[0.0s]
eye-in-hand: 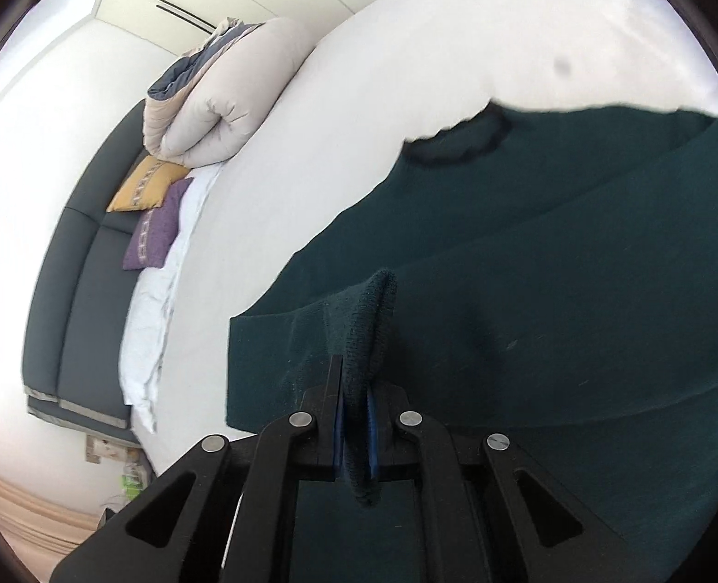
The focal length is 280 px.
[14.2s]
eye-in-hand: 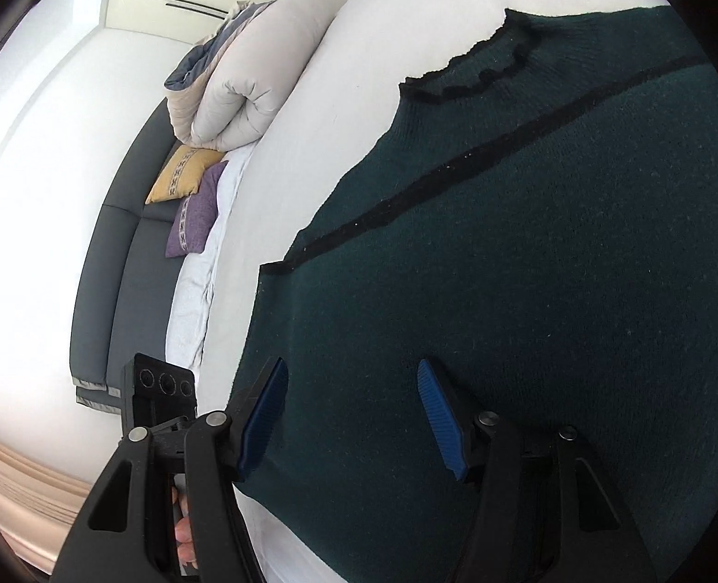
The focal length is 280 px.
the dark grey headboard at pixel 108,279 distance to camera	126.4 centimetres.
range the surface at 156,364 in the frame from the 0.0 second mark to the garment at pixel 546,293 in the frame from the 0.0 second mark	119.6 centimetres.
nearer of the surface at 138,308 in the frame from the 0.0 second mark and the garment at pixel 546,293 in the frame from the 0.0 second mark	The garment at pixel 546,293 in the frame from the 0.0 second mark.
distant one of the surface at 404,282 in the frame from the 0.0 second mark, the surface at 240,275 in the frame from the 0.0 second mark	The surface at 240,275 in the frame from the 0.0 second mark.
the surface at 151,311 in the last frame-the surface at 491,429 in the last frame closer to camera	The surface at 491,429 in the last frame.
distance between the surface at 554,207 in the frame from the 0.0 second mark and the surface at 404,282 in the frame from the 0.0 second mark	14.4 centimetres.
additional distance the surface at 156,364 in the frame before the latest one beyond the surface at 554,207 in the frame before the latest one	70.5 centimetres.
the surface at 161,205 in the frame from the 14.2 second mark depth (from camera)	140.1 centimetres.
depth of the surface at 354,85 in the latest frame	41.1 centimetres.
